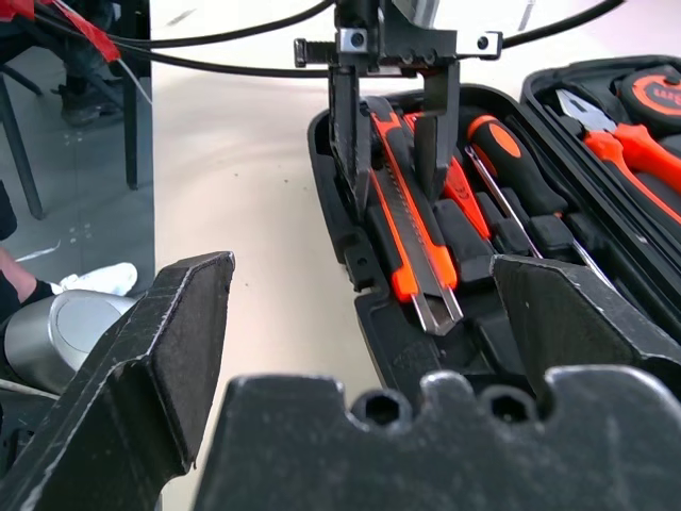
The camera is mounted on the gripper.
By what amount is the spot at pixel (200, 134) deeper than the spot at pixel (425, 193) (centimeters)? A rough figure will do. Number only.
9
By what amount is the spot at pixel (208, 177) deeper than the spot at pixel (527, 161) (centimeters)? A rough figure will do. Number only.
4
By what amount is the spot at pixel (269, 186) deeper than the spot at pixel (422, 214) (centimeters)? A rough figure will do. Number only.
6
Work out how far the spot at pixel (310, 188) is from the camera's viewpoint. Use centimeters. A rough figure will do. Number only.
27
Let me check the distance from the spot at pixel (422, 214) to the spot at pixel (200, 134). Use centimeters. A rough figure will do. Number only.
18
